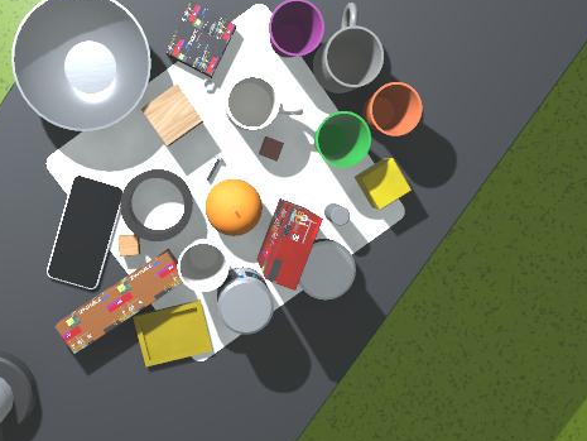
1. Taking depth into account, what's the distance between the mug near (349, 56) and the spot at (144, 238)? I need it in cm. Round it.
38 cm
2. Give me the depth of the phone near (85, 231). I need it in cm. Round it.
103 cm
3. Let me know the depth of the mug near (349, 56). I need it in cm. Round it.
105 cm
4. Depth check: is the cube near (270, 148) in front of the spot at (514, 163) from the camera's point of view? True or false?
True
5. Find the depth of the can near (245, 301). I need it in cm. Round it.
96 cm
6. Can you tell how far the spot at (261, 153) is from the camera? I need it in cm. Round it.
103 cm
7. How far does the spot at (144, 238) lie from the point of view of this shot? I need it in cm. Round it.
100 cm
